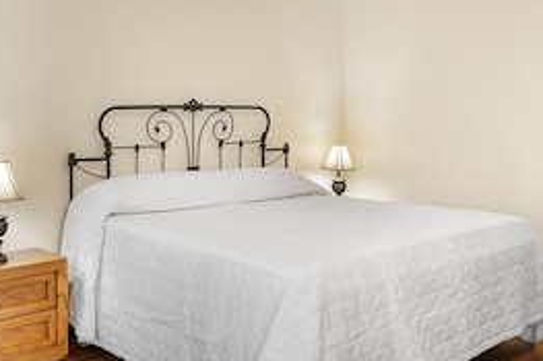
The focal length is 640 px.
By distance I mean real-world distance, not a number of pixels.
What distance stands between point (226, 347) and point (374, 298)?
63 centimetres

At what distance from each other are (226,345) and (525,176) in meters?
2.70

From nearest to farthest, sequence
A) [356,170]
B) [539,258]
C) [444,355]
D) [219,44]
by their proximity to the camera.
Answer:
1. [444,355]
2. [539,258]
3. [219,44]
4. [356,170]

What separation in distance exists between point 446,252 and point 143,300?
4.76 feet

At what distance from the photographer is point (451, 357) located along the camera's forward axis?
9.91 ft

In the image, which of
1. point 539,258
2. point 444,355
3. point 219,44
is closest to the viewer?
point 444,355

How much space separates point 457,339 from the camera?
3.06 m

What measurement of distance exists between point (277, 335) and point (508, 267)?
5.00ft

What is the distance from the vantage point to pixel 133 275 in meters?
3.24

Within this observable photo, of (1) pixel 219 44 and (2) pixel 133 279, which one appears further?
(1) pixel 219 44

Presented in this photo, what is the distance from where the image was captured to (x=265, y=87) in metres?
4.99

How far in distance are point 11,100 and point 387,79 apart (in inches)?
117

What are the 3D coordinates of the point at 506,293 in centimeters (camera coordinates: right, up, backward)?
(118, -55, -336)

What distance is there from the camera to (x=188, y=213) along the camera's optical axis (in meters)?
3.74

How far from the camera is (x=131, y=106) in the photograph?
415 cm

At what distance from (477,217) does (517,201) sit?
3.80 feet

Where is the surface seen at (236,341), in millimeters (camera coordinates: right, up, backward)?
(-143, -622, -2617)

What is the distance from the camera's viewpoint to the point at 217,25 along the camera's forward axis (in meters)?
4.62

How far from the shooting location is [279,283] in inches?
96.9

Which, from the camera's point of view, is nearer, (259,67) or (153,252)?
(153,252)

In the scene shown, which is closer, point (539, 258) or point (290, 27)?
point (539, 258)

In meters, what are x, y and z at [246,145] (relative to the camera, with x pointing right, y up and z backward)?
(-0.20, 0.28, -4.93)

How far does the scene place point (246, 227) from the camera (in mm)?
3328
